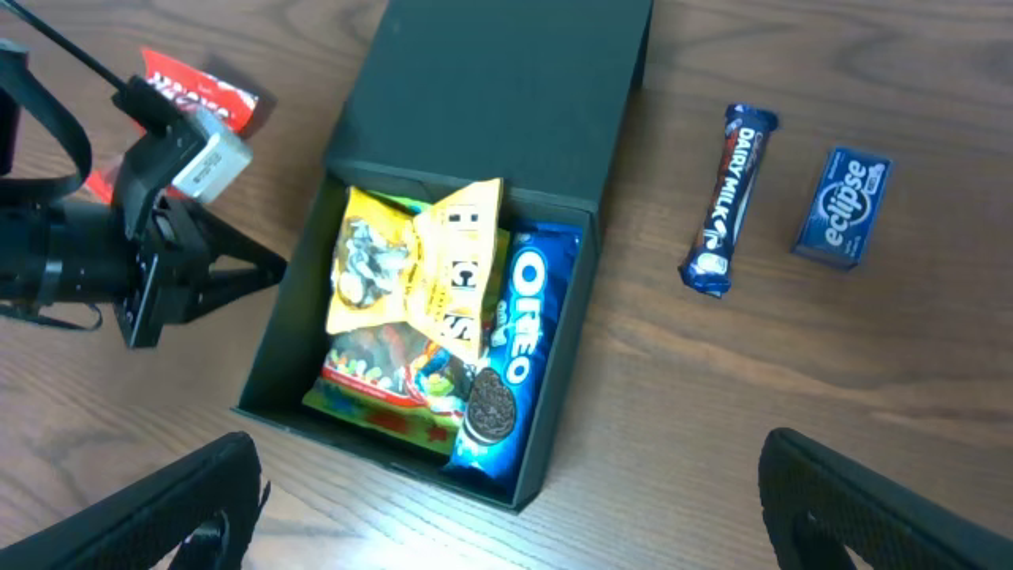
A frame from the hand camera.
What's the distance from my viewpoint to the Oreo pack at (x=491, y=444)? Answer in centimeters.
31.0
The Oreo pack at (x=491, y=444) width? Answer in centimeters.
3.7
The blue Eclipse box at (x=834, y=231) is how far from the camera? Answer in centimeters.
33.5
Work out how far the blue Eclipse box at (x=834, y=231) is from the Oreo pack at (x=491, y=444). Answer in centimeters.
26.1
